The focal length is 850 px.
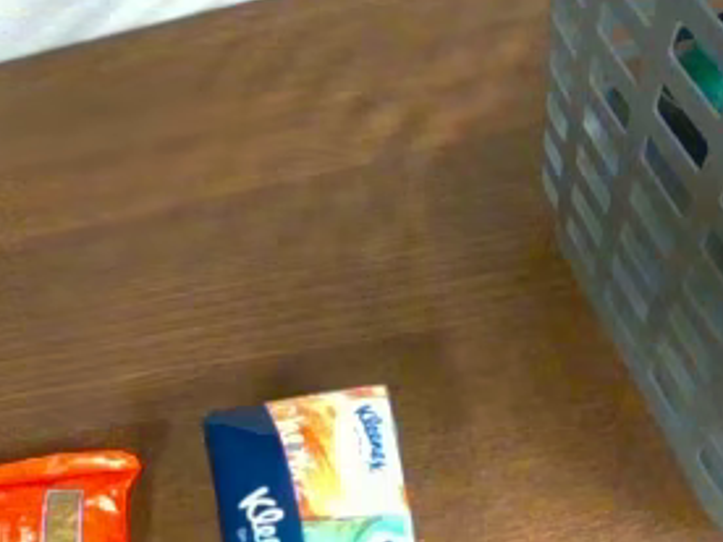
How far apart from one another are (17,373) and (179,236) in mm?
111

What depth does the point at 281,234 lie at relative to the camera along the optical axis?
1.454 feet

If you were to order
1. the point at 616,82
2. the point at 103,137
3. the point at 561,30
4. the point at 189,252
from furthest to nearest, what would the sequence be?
1. the point at 103,137
2. the point at 189,252
3. the point at 561,30
4. the point at 616,82

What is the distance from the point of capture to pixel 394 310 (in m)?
0.417

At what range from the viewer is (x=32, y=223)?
1.488 feet

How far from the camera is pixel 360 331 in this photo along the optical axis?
412mm

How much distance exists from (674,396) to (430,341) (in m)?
0.108

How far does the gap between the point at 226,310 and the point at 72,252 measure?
9.6cm

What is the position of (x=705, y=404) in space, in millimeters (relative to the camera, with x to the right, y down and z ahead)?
(115, 46, 313)

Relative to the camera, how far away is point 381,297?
1.384 feet

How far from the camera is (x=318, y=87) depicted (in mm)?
497

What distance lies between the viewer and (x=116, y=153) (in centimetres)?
47.8

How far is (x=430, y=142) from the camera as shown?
0.472 meters

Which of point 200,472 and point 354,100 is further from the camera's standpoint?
point 354,100

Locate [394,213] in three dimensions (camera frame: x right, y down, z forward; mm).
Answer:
(15, -29, 448)

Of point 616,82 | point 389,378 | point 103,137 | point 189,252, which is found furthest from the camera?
point 103,137

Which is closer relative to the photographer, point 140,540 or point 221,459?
point 221,459

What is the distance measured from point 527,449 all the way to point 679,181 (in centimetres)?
14.9

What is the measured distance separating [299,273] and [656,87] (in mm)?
207

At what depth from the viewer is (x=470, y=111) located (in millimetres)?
482

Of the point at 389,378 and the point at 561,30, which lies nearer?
the point at 561,30

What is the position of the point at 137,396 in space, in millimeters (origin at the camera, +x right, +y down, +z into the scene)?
(-107, 60, 396)
